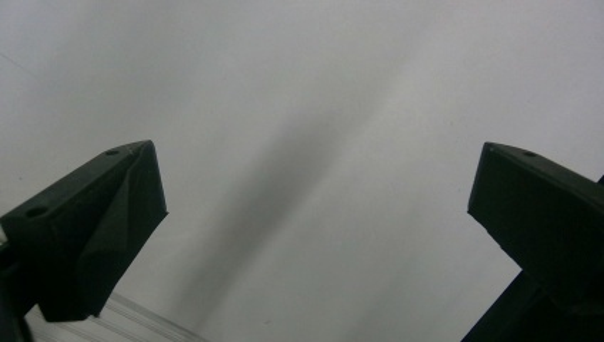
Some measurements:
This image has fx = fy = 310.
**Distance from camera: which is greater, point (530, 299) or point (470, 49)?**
Point (530, 299)

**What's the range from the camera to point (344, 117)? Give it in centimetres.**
Approximately 15.7 centimetres

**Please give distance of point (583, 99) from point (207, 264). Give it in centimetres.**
Approximately 22.8 centimetres

